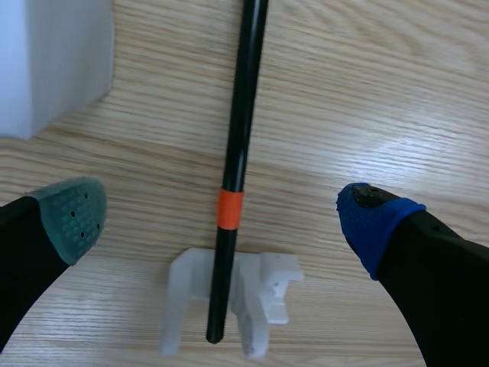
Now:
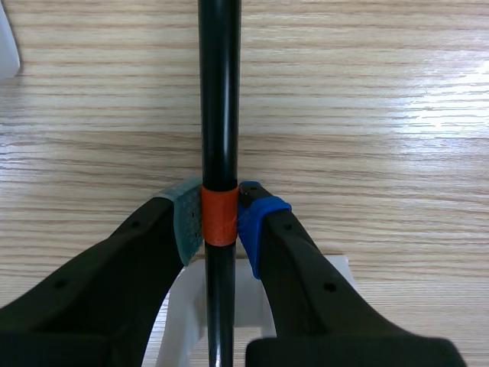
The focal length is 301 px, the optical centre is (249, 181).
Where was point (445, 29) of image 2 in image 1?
[369, 120]
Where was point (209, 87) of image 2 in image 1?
[242, 129]
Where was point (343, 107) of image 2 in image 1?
[309, 153]
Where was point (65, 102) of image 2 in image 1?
[130, 118]
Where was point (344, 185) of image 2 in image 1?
[302, 204]
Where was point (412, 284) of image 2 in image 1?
[336, 282]
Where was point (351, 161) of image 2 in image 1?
[309, 188]
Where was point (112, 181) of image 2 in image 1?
[143, 178]
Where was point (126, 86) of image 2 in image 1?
[177, 116]
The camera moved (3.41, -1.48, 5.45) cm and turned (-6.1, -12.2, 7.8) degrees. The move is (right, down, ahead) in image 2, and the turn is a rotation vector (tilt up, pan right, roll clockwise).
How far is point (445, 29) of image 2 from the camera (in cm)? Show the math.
Match in image 1: (369, 120)
Lens distortion: small
Without the rotation = (369, 120) rotated by (6.1, 12.2, -7.8) degrees = (443, 53)
Disparity in y = 53 - 29 = 24 px
Pixels from centre = 53 - 181 = -128 px
Depth = (focal length * move down - pixels from centre * move ahead) / disparity = (301 * (-1.48) - (-128) * 5.45) / 24 = (-445.48 - (-697.6)) / 24 = 252.12 / 24 = 10.5 cm
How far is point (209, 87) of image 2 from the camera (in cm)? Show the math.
Match in image 1: (242, 129)
Lens distortion: small
Without the rotation = (242, 129) rotated by (6.1, 12.2, -7.8) degrees = (298, 91)
Disparity in x = 298 - 209 = 89 px
Pixels from centre = 298 - 249 = 49 px
Depth = (focal length * move right - pixels from centre * move ahead) / disparity = (301 * 3.41 - 49 * 5.45) / 89 = (1026.41 - 267.05) / 89 = 759.36 / 89 = 8.5 cm
